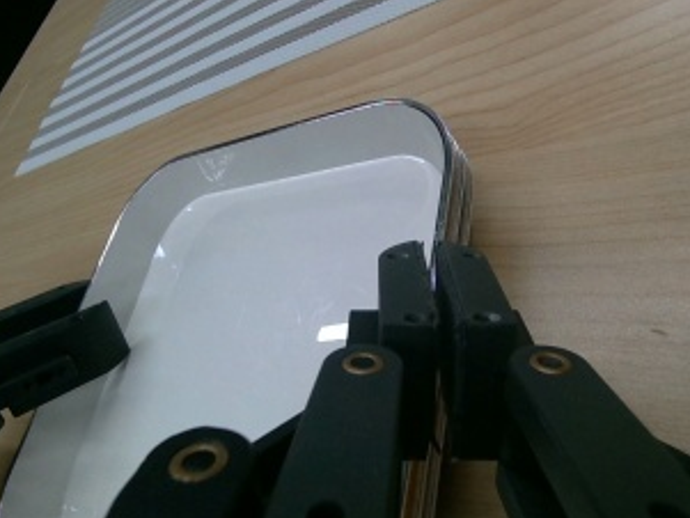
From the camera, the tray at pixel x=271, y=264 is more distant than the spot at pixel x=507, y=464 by 11.3 cm.
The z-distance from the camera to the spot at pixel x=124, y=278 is 20.8 cm.
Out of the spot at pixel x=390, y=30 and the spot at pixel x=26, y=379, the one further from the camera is the spot at pixel x=390, y=30.
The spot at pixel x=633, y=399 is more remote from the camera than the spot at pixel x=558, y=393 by 4.3 cm.
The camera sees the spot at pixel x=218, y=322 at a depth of 18.7 cm.
